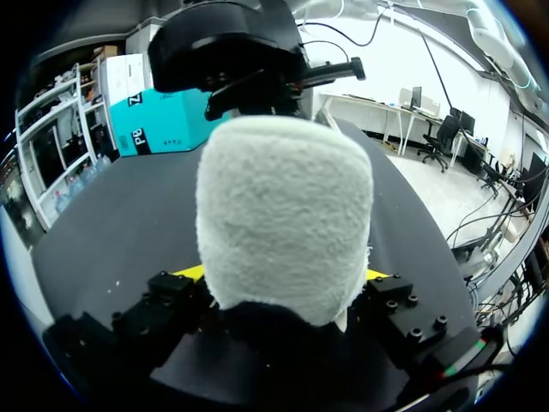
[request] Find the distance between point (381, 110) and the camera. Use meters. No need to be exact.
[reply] Approximately 2.51 m
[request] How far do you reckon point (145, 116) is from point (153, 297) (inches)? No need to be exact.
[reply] Approximately 16 in
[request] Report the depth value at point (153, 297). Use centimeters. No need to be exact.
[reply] Approximately 6 cm
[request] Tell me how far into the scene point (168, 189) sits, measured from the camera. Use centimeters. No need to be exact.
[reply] Approximately 23 cm
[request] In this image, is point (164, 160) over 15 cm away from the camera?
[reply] Yes
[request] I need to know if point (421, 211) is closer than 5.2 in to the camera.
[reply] No
